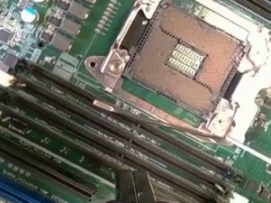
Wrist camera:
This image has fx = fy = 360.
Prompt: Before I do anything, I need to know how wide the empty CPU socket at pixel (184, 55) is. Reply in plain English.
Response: Just about 5.8cm.

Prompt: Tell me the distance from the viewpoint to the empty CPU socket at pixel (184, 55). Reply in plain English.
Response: The camera is 21.0cm from the empty CPU socket at pixel (184, 55).

